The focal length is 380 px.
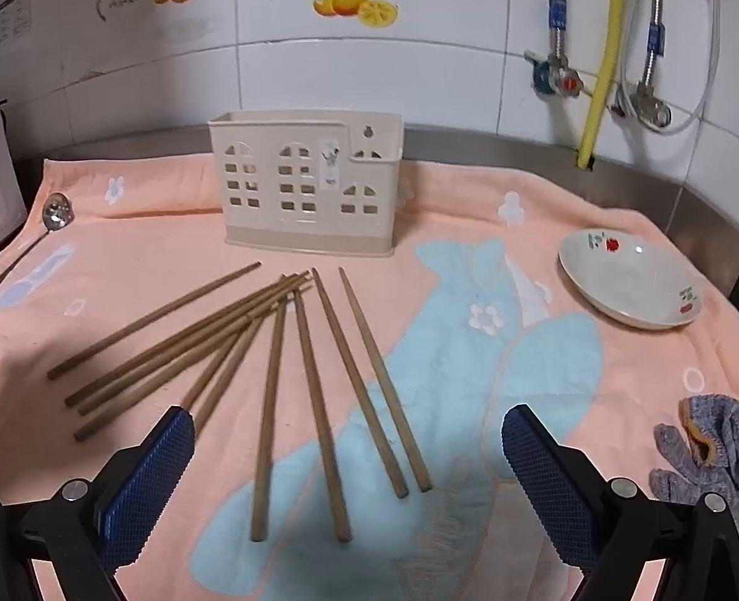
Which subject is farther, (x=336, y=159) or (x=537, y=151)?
(x=537, y=151)

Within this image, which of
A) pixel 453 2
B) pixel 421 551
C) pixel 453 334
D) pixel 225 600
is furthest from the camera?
pixel 453 2

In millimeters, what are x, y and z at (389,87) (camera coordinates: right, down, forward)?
(27, -257, 413)

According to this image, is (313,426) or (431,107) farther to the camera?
(431,107)

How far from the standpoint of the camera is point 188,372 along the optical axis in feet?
0.865

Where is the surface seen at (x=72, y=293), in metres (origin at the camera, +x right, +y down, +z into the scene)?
(-0.325, -0.008, 0.329)

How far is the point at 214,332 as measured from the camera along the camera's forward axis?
0.295 m

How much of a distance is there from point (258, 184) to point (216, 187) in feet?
0.410

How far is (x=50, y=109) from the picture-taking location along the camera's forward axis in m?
0.420

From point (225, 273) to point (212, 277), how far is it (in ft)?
0.046

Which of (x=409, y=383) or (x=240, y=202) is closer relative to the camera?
(x=409, y=383)

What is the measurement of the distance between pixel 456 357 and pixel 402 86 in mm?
325

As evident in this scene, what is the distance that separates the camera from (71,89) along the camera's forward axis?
0.403 metres

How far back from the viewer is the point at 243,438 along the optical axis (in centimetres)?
22.5

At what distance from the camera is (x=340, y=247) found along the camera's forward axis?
399mm

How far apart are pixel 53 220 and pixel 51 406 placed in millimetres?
405

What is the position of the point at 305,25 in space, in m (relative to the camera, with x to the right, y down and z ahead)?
(-0.070, -0.329, 0.368)

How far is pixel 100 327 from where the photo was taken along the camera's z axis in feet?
0.956

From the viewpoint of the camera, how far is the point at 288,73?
1.338 feet

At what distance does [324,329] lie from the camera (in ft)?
1.024

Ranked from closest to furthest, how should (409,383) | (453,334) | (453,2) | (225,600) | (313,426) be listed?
1. (225,600)
2. (313,426)
3. (409,383)
4. (453,334)
5. (453,2)

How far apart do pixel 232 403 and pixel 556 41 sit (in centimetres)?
48.4

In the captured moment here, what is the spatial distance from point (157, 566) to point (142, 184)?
1.602ft
